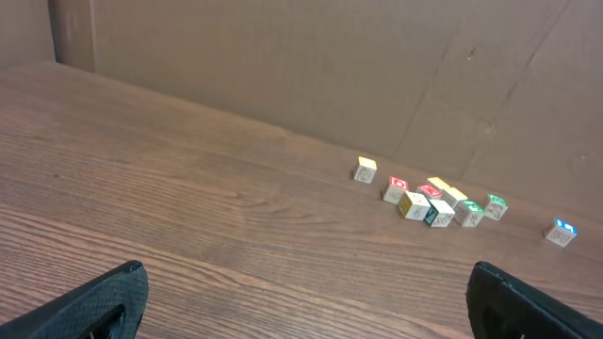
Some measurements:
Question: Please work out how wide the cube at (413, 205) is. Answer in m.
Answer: I'd say 0.043 m.

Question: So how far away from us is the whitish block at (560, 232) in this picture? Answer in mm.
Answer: About 501 mm from the camera.

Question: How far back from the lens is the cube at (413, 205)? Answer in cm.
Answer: About 44.2 cm from the camera.

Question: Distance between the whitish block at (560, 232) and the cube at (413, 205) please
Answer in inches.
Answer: Best guess: 11.0 in.

